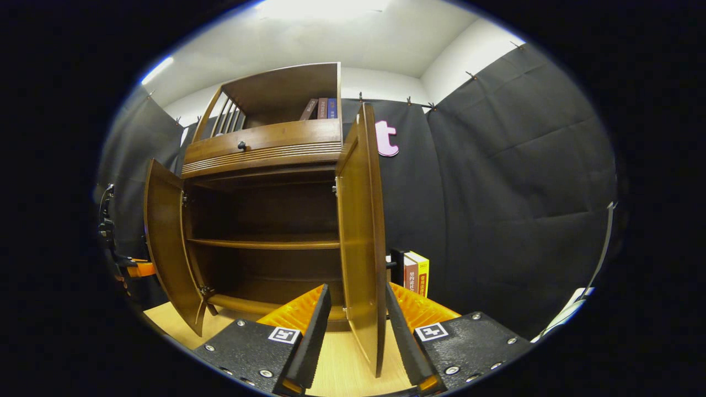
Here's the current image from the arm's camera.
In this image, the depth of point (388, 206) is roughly 110 centimeters.
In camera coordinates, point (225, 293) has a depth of 51 centimeters.
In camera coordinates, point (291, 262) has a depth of 81 centimeters.
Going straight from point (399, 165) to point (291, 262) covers 94 centimeters.
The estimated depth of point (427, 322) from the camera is 8 centimeters.
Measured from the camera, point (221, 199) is 67 centimeters away.
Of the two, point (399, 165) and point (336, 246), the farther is point (399, 165).
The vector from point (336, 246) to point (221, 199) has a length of 65 centimeters.
